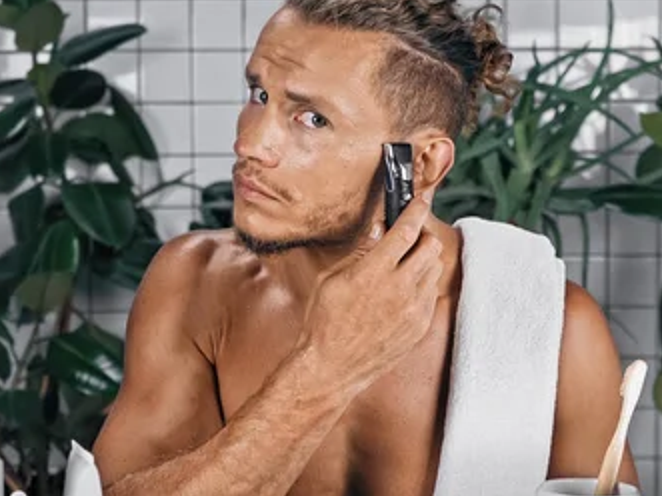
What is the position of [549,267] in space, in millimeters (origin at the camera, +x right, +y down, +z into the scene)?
(222, 19, 1519)

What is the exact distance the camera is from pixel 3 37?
2.70 meters

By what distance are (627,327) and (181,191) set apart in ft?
2.79

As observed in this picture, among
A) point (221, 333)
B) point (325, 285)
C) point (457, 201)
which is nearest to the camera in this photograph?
point (325, 285)

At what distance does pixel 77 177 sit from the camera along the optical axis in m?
2.69

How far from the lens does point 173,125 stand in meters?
2.71

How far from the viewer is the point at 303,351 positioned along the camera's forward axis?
51.9 inches

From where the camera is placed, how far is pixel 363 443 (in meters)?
1.51

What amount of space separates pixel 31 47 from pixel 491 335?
1315mm

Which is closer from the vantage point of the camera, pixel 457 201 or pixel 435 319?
pixel 435 319

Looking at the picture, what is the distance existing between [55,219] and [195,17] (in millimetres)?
437

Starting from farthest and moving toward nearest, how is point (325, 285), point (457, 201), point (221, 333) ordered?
point (457, 201)
point (221, 333)
point (325, 285)

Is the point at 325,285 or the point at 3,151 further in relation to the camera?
the point at 3,151

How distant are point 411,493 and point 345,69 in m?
0.43

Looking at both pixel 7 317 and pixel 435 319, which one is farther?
pixel 7 317

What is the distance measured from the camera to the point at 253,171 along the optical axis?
140cm

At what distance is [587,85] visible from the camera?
2.47 m

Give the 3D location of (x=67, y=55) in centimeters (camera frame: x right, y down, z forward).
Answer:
(-44, -32, 252)

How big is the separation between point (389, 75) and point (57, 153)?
46.3 inches

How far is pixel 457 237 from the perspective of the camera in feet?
5.15

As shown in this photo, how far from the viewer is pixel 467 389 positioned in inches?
56.0

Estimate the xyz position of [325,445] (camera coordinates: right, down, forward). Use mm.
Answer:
(-6, 199, 1514)

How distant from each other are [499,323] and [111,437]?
0.40m
